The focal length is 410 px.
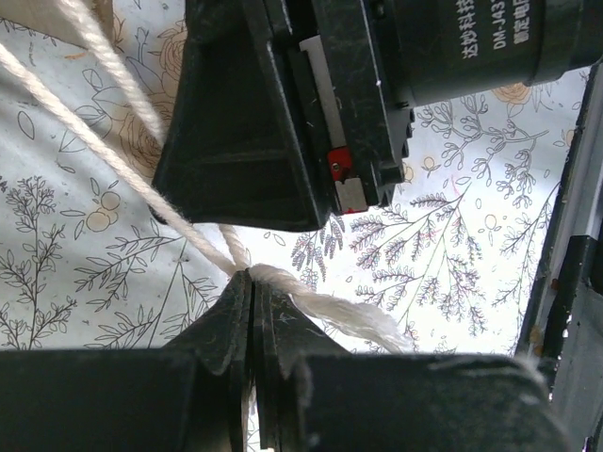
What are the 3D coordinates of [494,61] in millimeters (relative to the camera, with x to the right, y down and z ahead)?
(45, -38, 99)

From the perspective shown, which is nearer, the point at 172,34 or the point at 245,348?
the point at 245,348

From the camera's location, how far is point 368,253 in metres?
0.22

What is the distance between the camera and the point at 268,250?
19.8cm

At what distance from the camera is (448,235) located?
0.24 m

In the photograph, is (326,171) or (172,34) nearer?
(326,171)

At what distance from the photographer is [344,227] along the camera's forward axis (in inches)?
8.47

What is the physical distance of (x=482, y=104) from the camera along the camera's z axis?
0.26m

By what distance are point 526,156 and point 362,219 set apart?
0.421ft

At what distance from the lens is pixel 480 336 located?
245mm

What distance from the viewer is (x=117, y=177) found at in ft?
0.57

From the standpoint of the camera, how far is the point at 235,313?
3.82 inches

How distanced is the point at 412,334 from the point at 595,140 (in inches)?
7.78

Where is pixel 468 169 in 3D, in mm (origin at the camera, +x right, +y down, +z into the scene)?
(99, -33, 251)

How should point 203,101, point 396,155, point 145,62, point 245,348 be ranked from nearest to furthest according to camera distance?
1. point 245,348
2. point 396,155
3. point 203,101
4. point 145,62

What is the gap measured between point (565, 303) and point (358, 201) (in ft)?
0.78

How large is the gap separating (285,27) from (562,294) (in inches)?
10.69
